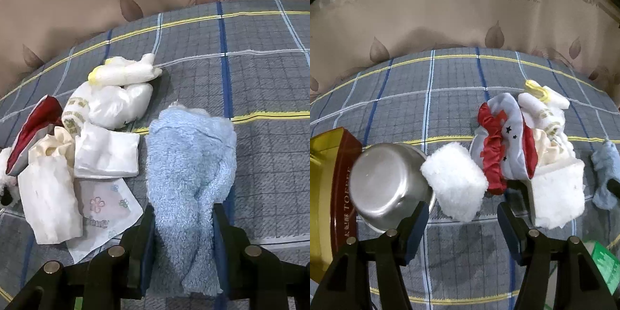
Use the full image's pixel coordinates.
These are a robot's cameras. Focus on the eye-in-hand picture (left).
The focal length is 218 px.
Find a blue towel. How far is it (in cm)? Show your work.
Position in the image: (190, 168)
Opposite edges: (147, 200), (225, 199)
Apparent size = √((225 - 147)² + (200 - 199)²) = 78 px
Real size ≈ 4.3 cm
Distance = focal length · real size / apparent size = 218 · 4.3 / 78 = 12.0 cm
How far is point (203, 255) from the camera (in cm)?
10.1
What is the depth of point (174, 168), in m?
0.114
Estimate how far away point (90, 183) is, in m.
0.183
